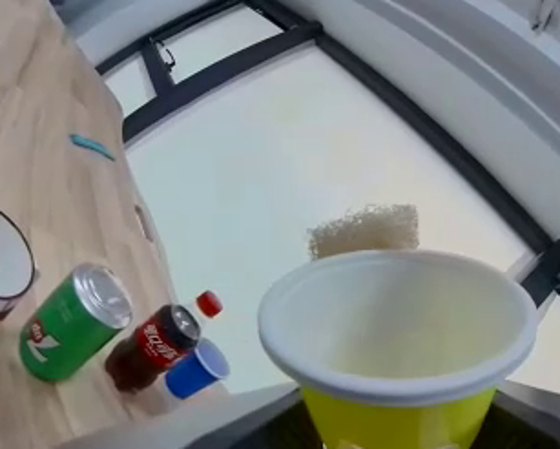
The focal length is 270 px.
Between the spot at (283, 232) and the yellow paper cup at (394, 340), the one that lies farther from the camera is the spot at (283, 232).
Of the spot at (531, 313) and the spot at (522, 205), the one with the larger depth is the spot at (522, 205).
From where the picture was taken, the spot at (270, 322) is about 6.6 cm away.
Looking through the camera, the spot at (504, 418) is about 4.3 cm away.
